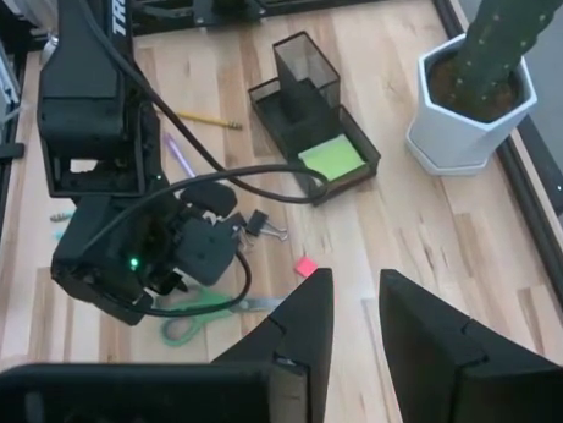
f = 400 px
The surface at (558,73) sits 64.7 in from the camera.
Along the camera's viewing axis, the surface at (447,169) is 21.1 in out.
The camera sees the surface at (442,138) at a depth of 18.9 in.
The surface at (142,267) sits 13.4 in from the camera.
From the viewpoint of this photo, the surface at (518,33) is 13.8 in away.
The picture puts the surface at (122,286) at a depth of 12.6 in.
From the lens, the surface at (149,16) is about 27.4 in away.
